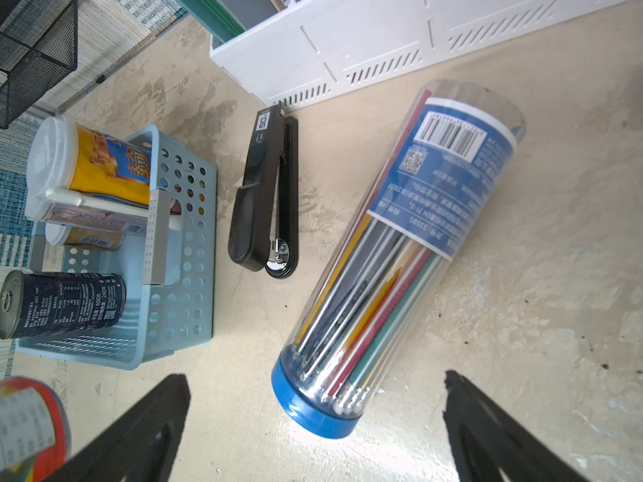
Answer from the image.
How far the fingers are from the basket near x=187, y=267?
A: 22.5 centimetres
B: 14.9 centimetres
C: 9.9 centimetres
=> A
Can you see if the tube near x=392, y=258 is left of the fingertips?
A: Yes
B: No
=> B
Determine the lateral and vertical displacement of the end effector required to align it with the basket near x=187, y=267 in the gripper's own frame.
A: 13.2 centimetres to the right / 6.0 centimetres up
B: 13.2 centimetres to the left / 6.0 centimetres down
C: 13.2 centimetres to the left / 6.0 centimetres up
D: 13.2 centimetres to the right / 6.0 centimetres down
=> B
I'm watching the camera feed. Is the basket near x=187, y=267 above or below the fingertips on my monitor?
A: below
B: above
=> B
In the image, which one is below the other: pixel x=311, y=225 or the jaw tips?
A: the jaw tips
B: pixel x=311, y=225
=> A
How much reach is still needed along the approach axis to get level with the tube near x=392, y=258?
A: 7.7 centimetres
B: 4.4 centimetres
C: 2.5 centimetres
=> A
